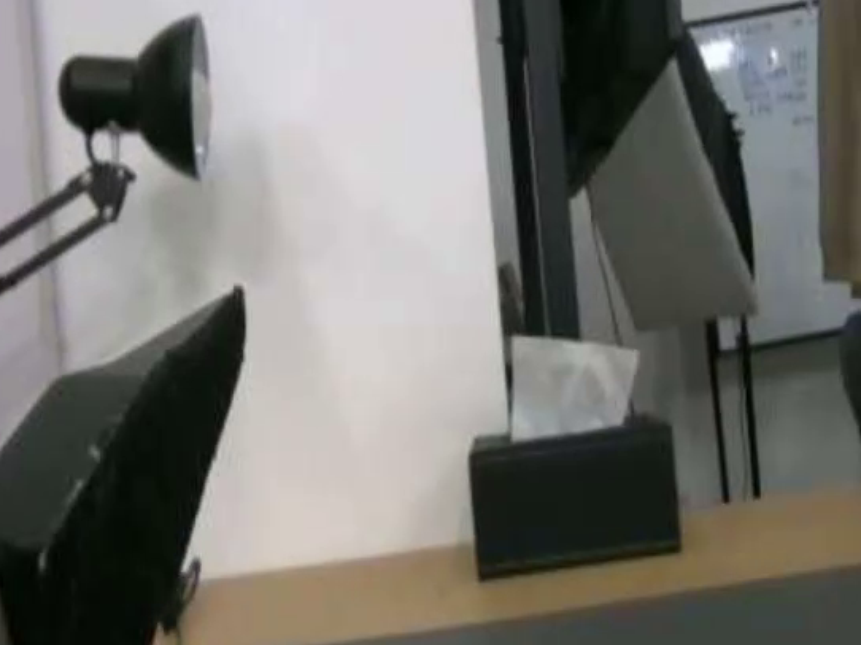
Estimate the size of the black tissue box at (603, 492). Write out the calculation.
True span ≈ 19.4 cm
Opposite edges: (473, 509), (675, 484)
Apparent span = √((675 − 473)² + (509 − 484)²) = 204 px
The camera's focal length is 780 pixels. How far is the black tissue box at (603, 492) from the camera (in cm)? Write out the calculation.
Distance = focal length × true span / apparent span = 780 × 19.4 / 204 = 74.2 cm
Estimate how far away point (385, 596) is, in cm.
74.3
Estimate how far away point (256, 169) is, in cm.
92.4
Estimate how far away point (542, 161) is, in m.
1.045
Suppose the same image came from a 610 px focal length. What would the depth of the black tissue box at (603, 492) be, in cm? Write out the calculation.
Distance = focal length × true span / apparent span = 610 × 19.4 / 204 = 58.0 cm
